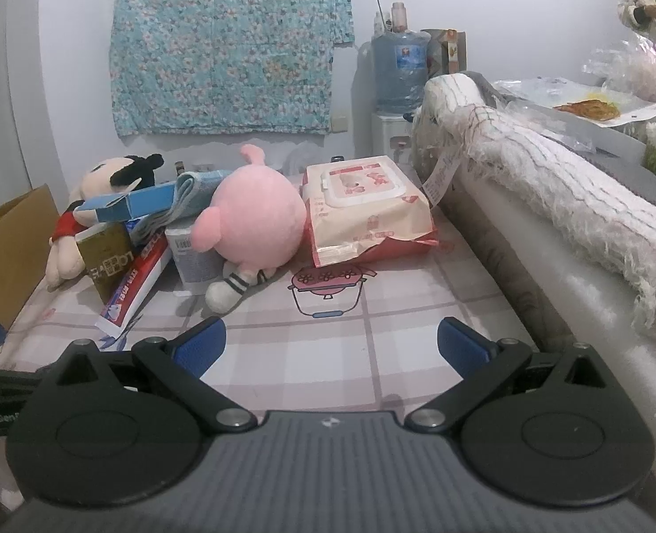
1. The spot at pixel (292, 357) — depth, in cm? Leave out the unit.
21.6
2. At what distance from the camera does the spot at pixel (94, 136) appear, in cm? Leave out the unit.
130.5
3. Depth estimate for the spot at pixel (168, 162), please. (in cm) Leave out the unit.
167.0
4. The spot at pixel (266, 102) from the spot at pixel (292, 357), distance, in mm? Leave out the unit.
1617
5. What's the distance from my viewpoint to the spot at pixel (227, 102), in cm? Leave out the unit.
151.0
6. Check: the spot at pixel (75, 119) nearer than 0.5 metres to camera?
no
